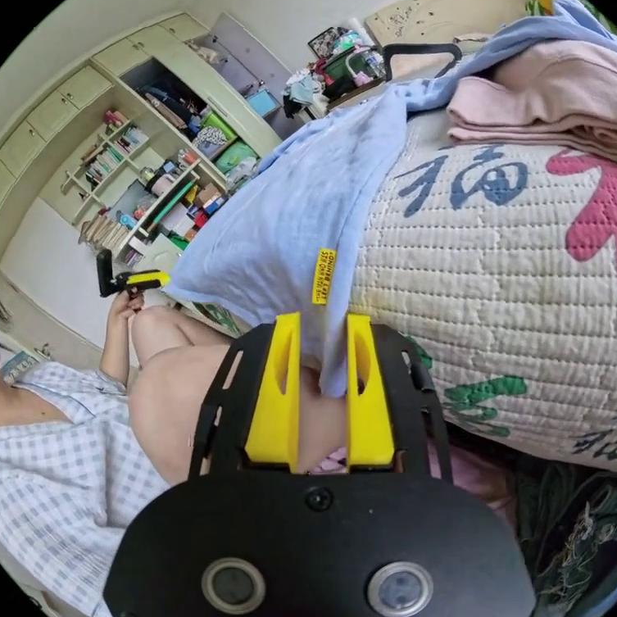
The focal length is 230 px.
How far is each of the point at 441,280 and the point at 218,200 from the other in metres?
2.397

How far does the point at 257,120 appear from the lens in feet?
6.626

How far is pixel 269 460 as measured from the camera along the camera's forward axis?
5.6 centimetres

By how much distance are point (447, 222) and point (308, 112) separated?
236.7cm

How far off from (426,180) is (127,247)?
7.798 feet

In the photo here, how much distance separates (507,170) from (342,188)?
0.438 feet

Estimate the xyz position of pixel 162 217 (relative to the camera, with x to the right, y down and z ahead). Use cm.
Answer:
(-138.4, -86.6, 186.3)

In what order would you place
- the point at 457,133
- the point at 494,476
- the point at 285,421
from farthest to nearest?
the point at 494,476
the point at 457,133
the point at 285,421

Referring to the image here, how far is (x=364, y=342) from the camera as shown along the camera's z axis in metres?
0.097

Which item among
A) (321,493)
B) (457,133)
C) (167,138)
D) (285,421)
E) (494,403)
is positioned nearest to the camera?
(321,493)

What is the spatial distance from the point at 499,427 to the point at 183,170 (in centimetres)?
265.9

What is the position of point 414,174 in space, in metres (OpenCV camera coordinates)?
(0.083, -0.109, 0.158)

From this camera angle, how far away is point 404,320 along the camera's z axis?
0.140 m

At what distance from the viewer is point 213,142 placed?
187.5 cm

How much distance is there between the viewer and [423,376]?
0.080 meters

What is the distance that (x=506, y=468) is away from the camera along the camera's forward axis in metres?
0.213

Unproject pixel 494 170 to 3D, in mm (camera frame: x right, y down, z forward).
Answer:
(123, -95, 108)

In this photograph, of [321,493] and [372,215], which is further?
[372,215]

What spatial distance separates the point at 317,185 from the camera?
0.736ft

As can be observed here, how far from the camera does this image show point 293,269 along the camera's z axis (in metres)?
0.198

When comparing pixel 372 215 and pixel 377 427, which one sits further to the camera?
pixel 372 215

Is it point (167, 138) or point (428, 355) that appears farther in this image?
point (167, 138)

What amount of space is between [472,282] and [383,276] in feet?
0.189
